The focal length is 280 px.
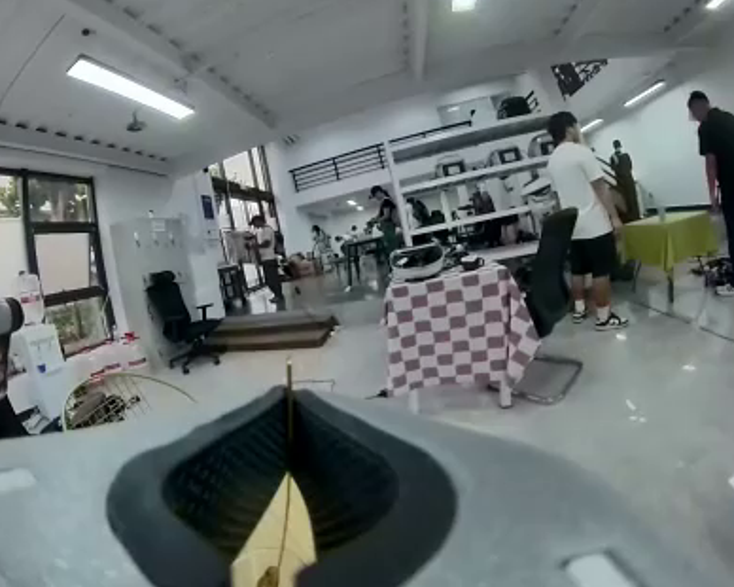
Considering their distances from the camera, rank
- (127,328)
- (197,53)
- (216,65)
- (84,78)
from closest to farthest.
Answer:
(84,78), (197,53), (216,65), (127,328)

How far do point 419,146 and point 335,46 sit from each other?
1310mm

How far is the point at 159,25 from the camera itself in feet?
3.771

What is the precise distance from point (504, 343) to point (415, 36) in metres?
2.698

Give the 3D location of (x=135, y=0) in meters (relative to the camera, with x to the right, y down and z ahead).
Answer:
(-1.362, -1.890, 0.849)

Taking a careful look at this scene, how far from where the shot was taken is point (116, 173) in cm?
267.9

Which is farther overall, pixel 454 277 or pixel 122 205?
pixel 122 205

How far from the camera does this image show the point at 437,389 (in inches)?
74.78

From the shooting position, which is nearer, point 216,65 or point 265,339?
point 216,65

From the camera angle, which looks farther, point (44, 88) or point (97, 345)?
point (97, 345)

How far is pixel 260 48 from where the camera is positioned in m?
1.863

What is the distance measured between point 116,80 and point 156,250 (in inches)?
87.31

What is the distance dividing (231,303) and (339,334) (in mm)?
2610

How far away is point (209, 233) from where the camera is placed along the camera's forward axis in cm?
446.0

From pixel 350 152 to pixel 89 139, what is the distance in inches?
234.35

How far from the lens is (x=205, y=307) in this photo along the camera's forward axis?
3.297 metres

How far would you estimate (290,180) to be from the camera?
21.813 ft

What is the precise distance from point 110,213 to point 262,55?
2.831m

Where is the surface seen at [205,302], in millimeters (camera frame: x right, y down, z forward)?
(-2316, 180, 3724)

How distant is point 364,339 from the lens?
3.138m

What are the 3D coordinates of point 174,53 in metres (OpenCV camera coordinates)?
(-1.399, -1.879, 1.415)

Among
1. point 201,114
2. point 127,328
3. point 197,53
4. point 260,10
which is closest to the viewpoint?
point 260,10

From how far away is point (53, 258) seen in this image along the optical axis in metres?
2.026
